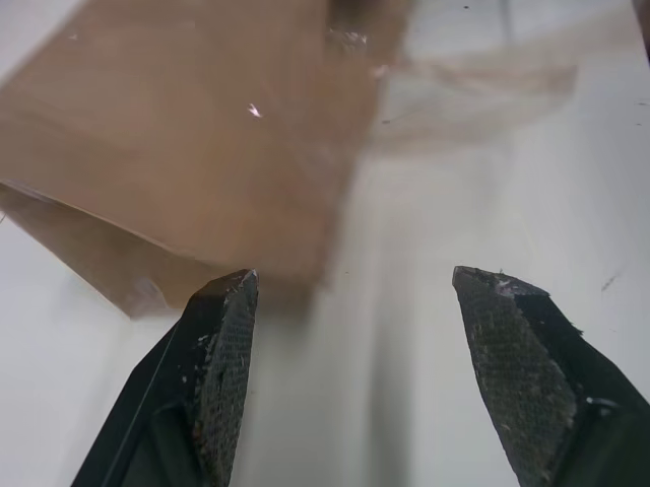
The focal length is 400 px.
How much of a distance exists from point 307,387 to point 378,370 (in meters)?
0.031

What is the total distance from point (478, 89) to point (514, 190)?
0.262 ft

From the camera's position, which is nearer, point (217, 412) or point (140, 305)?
point (217, 412)

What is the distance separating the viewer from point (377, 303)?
0.186 m

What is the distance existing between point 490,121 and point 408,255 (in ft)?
0.342

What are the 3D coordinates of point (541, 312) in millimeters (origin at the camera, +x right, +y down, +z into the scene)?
(39, 12, 72)

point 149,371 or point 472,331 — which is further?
point 472,331

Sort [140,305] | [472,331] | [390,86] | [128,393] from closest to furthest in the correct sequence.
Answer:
[128,393] → [472,331] → [140,305] → [390,86]

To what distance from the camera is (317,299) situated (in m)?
0.188

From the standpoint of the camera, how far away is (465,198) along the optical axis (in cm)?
21.0

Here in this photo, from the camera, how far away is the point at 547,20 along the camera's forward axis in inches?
10.97

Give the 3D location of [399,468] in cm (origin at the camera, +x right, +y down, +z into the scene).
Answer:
(2.7, 8.4, 15.1)

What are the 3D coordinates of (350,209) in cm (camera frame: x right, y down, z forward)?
(1.3, -1.9, 21.2)

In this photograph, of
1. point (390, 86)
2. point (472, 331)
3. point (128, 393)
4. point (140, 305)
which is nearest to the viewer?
point (128, 393)

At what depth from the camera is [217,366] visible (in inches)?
2.72

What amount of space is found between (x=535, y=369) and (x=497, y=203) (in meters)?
0.155

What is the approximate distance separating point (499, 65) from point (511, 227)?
12.7 cm

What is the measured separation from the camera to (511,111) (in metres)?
0.239

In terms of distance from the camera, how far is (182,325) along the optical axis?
73mm

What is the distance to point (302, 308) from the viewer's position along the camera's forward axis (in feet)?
0.611

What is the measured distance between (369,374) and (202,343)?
115mm

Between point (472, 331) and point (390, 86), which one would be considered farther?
point (390, 86)

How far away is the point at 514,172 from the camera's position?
0.216 metres
